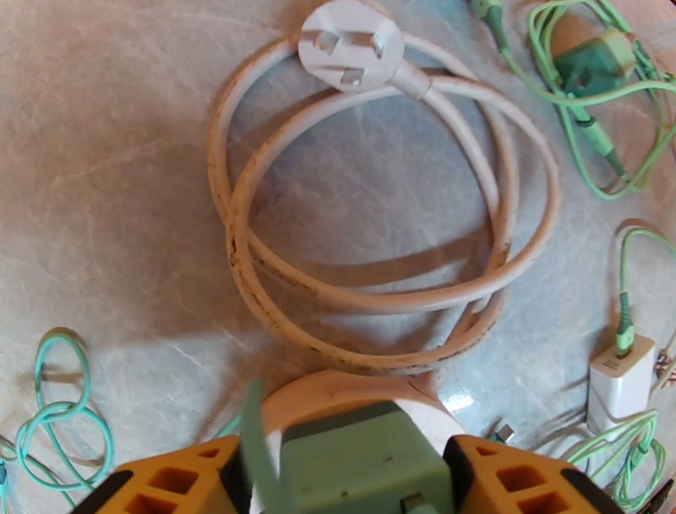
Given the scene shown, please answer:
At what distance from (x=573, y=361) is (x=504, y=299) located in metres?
0.081

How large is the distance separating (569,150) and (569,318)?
0.287 feet

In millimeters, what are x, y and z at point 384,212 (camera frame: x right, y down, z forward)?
(16, -22, 134)

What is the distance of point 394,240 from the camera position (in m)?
0.137

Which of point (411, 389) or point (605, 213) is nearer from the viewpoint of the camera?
point (411, 389)

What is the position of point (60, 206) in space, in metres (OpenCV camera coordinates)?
(-0.119, -0.027, 0.111)

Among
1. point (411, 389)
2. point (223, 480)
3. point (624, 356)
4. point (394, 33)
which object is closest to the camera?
point (223, 480)

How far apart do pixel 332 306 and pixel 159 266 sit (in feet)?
0.224

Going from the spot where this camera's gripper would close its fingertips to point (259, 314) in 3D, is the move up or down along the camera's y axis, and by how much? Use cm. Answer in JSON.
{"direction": "up", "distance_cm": 3.3}

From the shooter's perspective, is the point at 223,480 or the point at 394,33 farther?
the point at 394,33

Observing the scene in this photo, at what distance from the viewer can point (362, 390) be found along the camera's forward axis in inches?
4.64

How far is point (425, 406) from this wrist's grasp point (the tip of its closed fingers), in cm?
3.7

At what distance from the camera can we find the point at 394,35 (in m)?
0.101

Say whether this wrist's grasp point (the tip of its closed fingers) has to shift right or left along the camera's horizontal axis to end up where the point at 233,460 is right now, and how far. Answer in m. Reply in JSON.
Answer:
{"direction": "left", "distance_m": 0.029}

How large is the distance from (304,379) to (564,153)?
163 mm

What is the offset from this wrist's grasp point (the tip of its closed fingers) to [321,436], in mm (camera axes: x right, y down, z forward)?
(-9, 0, 6)

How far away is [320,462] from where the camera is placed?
83 mm

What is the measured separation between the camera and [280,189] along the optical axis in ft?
0.417

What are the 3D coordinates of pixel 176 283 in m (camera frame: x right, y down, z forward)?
(-0.063, 0.005, 0.124)

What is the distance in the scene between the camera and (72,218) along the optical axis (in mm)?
113

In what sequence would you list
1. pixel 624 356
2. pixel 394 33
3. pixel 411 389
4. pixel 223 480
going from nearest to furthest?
pixel 223 480 < pixel 394 33 < pixel 411 389 < pixel 624 356

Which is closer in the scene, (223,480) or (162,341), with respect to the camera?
(223,480)

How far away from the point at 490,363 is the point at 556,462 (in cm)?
8.9

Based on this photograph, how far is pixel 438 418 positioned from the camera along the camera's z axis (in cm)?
11.7

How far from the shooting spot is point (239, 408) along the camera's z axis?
0.440 feet

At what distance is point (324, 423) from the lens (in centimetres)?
10.4

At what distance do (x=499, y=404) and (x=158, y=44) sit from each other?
230mm
